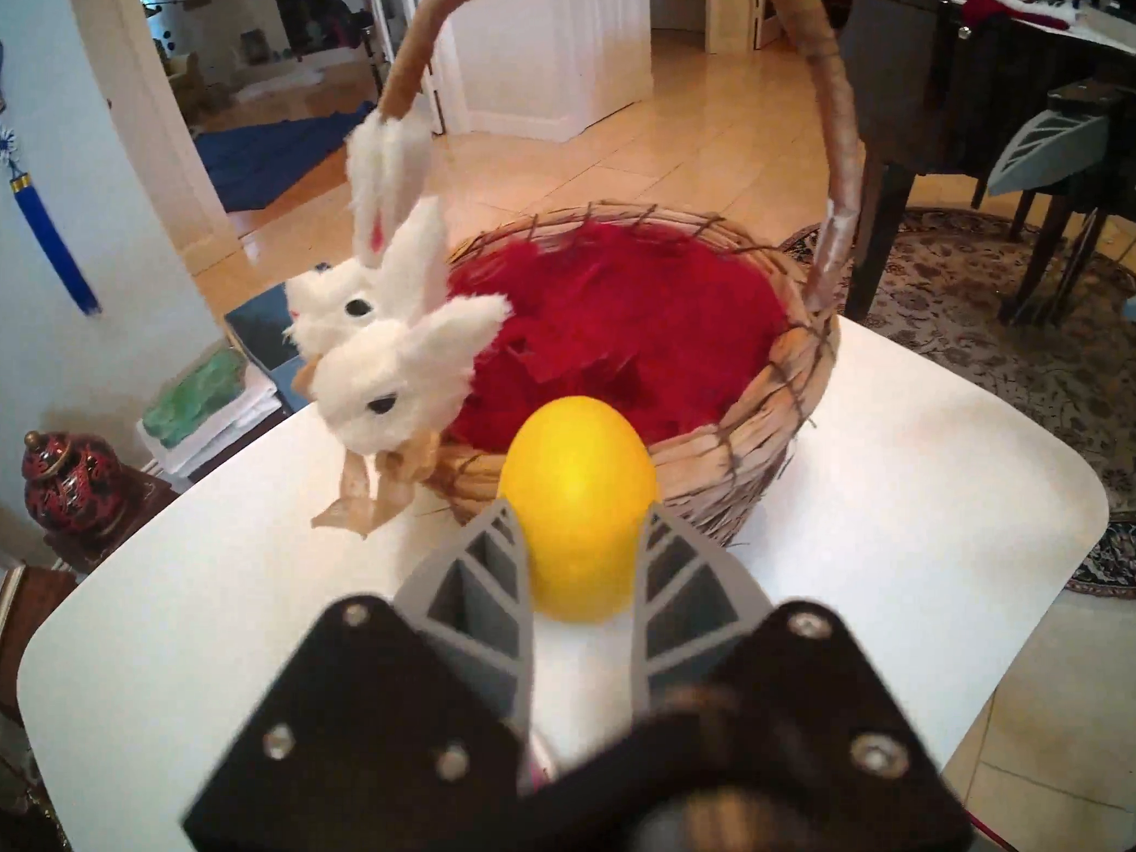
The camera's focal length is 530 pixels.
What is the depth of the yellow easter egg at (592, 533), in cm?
12.7
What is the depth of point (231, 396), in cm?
111.8
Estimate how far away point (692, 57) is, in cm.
422.5
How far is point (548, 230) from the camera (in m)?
0.33
